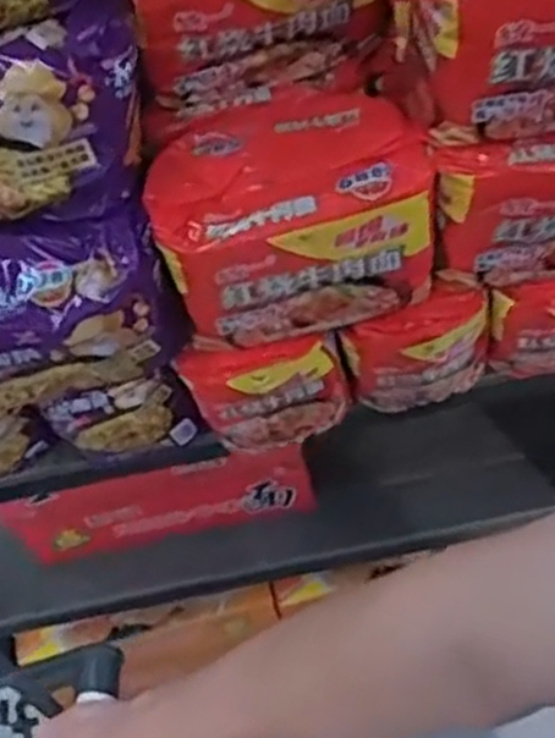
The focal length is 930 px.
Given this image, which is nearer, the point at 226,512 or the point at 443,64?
the point at 443,64

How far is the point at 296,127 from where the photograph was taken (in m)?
0.711

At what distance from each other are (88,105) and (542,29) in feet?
0.974

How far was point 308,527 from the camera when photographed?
1.127 meters

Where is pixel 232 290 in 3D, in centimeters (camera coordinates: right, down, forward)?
(-3.3, -5.9, 68.9)

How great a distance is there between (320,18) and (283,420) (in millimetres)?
334

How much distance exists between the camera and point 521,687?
1.406ft

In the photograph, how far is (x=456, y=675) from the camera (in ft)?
1.444

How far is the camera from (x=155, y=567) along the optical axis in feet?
3.691

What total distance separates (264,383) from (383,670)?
33.4 cm

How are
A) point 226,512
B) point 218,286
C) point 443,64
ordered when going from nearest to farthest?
point 443,64 < point 218,286 < point 226,512

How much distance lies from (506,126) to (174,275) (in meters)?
0.258

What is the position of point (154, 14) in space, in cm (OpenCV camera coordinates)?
(-9.1, -26.5, 66.9)

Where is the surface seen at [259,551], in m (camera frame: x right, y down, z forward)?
(-0.022, 0.216, 1.130)

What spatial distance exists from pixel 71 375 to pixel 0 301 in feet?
0.346

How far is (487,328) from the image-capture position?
2.609ft

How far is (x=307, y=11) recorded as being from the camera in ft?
2.264

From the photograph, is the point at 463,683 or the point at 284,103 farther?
the point at 284,103

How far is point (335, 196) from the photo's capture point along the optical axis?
0.646 meters

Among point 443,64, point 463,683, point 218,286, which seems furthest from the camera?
point 218,286

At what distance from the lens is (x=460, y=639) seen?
0.435m

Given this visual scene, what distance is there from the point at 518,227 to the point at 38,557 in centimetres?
71.9
